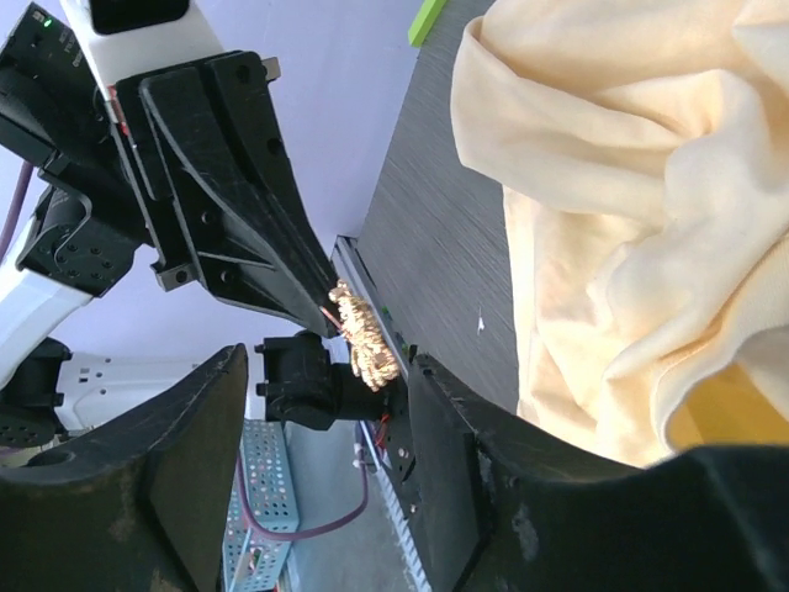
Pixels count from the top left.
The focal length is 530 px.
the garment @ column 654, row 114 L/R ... Right.
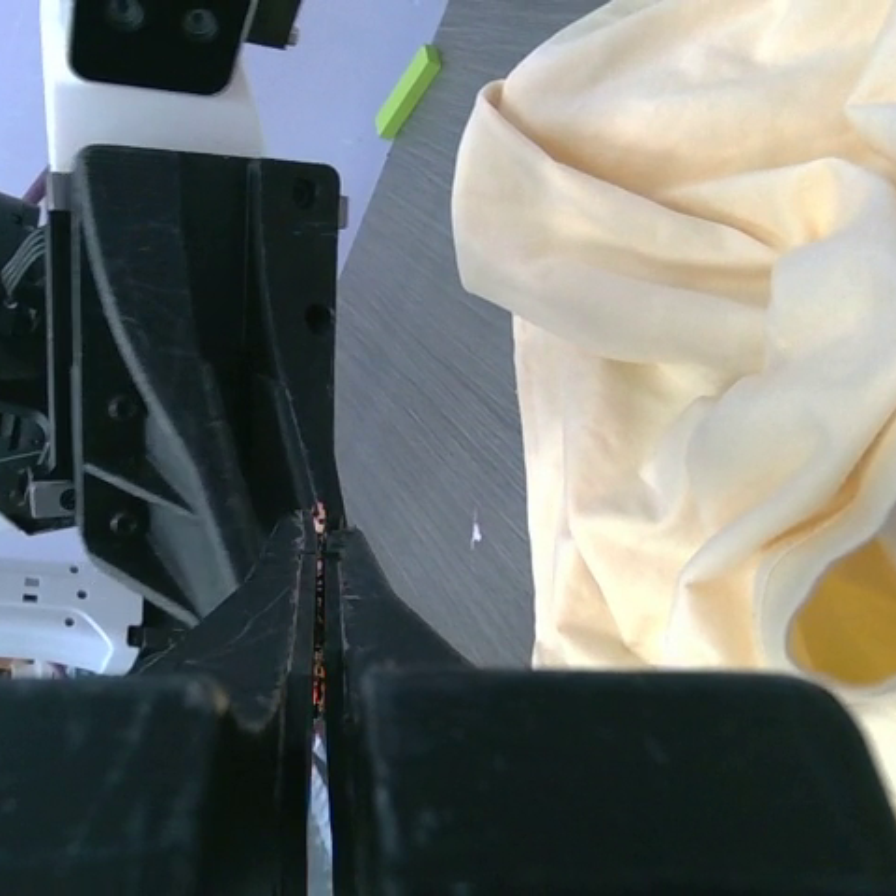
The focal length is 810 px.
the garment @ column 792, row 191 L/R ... Right.
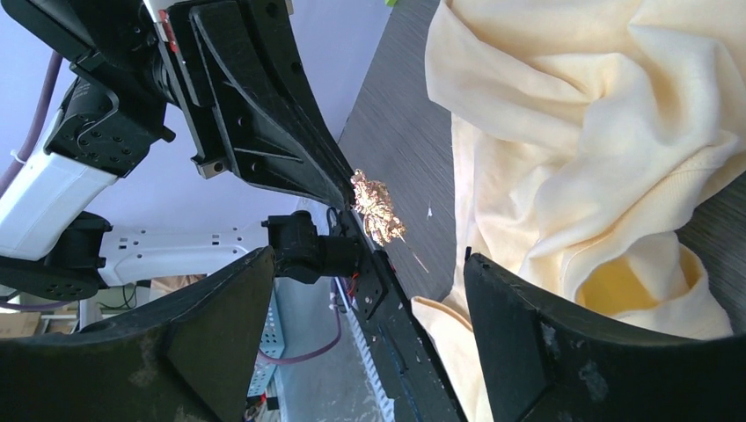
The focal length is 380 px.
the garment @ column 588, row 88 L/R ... Right.
